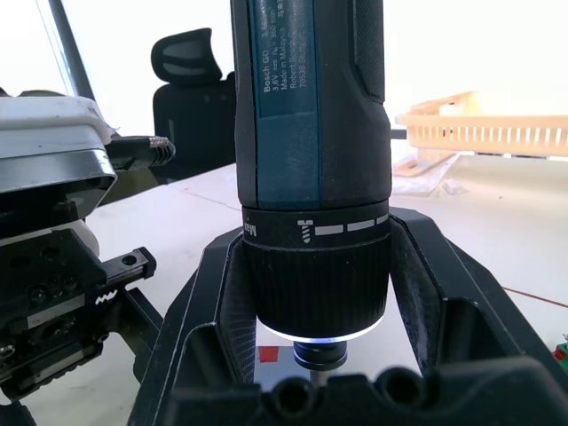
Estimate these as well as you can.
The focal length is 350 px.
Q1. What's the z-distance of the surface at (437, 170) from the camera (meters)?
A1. ~0.490 meters

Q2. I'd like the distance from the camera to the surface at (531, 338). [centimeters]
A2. ~5.7 centimeters

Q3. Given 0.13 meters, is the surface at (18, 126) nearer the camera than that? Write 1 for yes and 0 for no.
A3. 1

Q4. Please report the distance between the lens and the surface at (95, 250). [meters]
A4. ~0.136 meters

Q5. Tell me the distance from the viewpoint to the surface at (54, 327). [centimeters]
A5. ~11.8 centimeters

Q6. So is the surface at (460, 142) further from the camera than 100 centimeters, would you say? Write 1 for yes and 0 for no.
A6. 0

